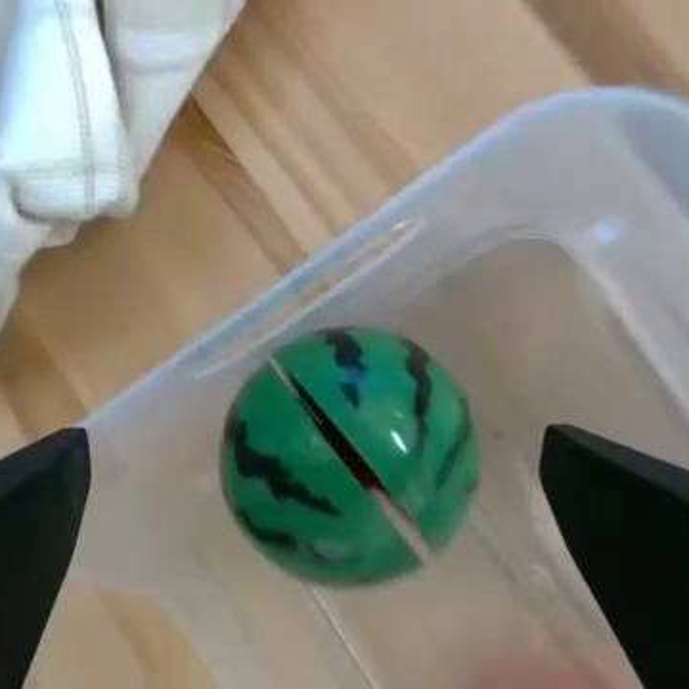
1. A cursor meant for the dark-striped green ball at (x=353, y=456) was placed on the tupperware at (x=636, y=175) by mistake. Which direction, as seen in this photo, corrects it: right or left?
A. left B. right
A
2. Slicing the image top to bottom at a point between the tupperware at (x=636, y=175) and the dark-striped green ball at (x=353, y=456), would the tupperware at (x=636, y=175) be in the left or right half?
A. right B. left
A
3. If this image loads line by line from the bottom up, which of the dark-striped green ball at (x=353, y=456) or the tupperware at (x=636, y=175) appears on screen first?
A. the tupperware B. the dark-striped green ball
B
